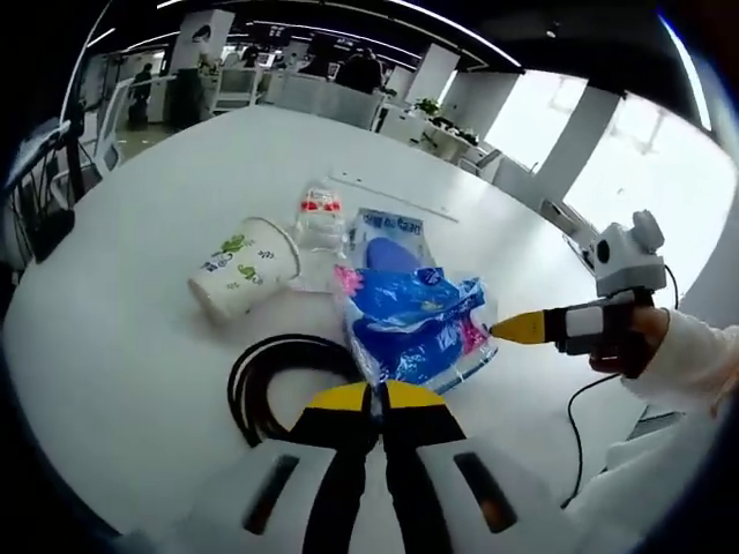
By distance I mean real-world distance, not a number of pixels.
what is distance between point (x=552, y=156) and point (x=390, y=275)
Tell me briefly.
Answer:
It comes to 3323 millimeters.
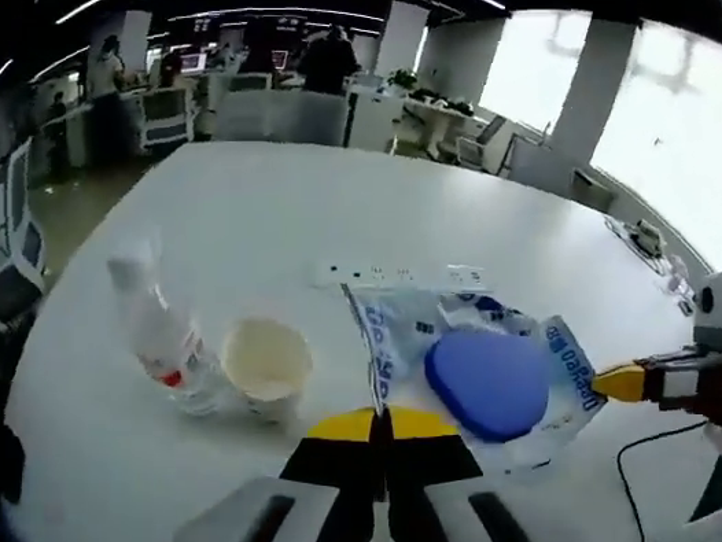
what is distance between point (x=213, y=406) and point (x=391, y=254)
Tell me briefly.
Answer:
It comes to 330 millimeters.
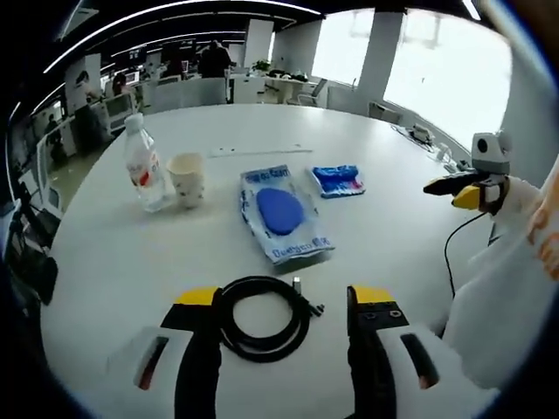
what is distance between point (x=193, y=123) and point (x=344, y=58)
Tell me briefly.
Answer:
It comes to 3513 millimeters.
